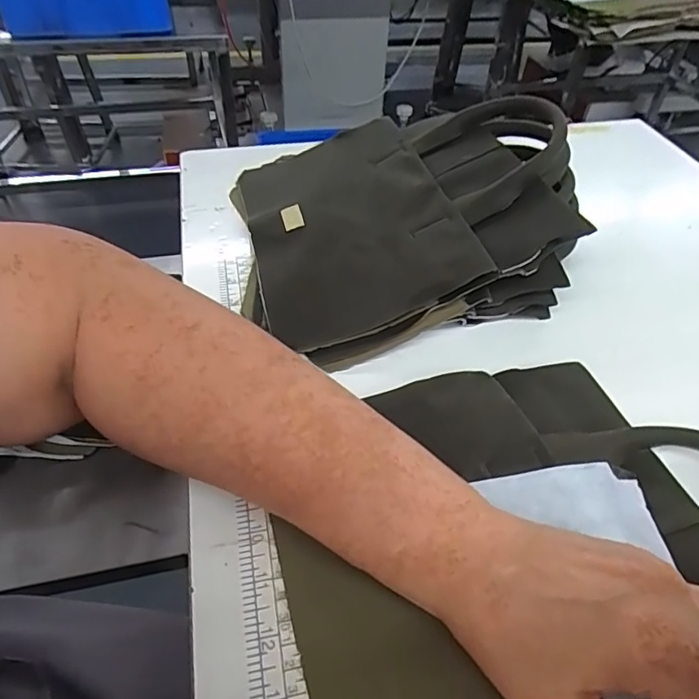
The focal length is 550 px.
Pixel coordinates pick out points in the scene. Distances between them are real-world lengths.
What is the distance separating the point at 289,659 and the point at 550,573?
0.12 meters

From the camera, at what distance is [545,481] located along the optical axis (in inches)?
11.41

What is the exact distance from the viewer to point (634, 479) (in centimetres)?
29.5

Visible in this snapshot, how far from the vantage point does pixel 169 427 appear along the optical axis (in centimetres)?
24.4

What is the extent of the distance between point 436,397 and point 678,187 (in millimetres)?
516

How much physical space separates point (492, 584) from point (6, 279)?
0.23m

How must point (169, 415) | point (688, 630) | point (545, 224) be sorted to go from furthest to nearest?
point (545, 224) > point (169, 415) > point (688, 630)

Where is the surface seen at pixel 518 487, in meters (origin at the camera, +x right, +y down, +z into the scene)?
(0.089, 0.073, 0.288)

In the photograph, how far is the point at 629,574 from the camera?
0.21 metres

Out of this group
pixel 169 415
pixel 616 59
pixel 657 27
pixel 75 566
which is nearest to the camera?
pixel 169 415

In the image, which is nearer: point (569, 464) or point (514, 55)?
point (569, 464)

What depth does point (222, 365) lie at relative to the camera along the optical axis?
244 mm

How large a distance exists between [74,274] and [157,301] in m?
0.04

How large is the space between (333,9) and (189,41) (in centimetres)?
51.9

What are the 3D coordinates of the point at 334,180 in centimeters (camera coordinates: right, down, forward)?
(-1.3, -14.8, 47.9)

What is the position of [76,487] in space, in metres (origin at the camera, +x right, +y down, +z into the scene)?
(-0.291, 0.147, 0.581)

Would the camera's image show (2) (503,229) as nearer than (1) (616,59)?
Yes

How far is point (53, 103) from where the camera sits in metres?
1.81

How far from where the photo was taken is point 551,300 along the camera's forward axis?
39.0cm

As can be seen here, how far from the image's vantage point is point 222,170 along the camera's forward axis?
53.5 centimetres

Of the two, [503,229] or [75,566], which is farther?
[75,566]

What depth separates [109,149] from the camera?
7.399ft

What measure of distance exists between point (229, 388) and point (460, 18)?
279.7 centimetres
